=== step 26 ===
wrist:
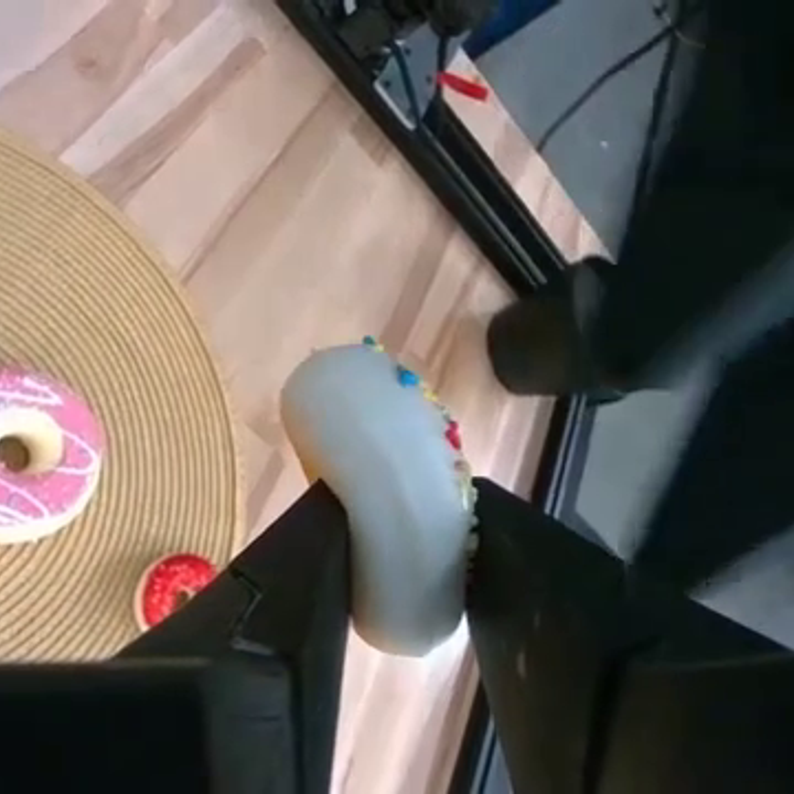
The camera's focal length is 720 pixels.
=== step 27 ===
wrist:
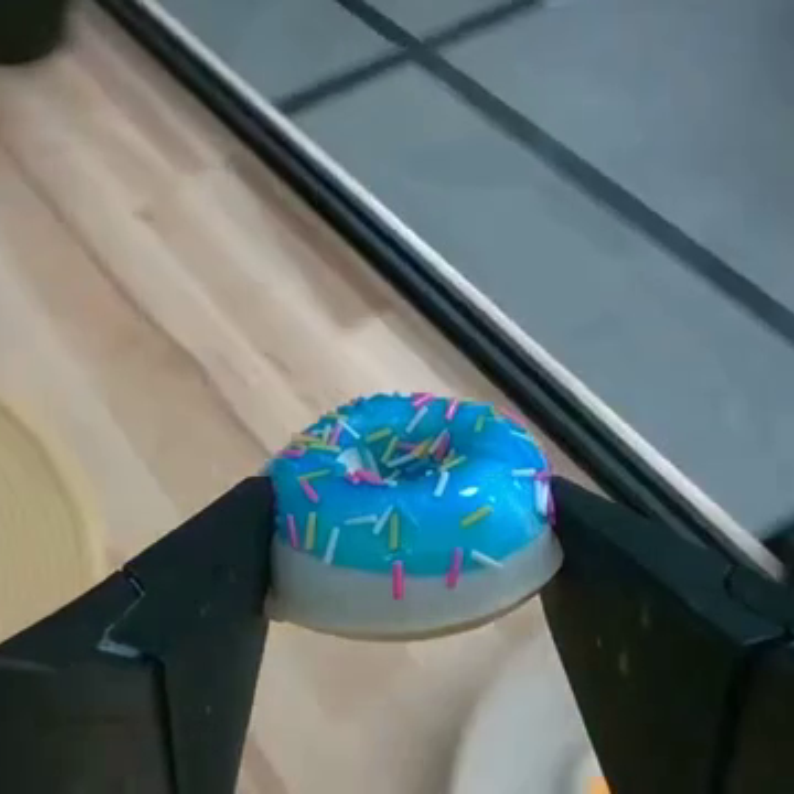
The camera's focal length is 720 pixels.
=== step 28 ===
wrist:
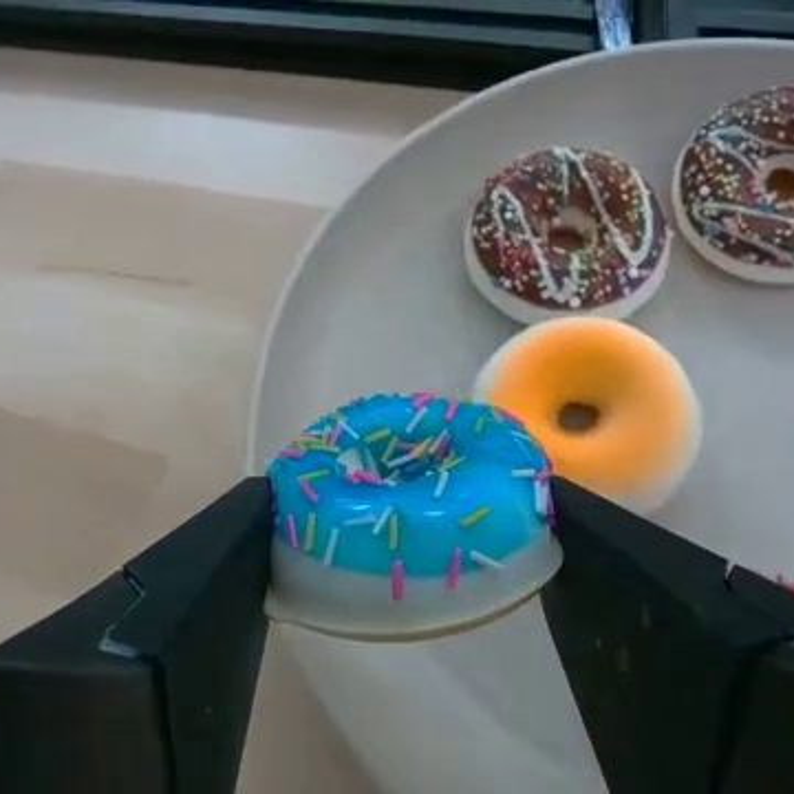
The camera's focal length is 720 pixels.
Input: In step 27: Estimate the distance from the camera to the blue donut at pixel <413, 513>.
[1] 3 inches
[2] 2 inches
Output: 1
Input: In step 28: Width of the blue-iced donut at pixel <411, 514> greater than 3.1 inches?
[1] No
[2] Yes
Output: 1
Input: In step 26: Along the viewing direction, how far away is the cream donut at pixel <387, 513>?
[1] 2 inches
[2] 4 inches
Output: 2
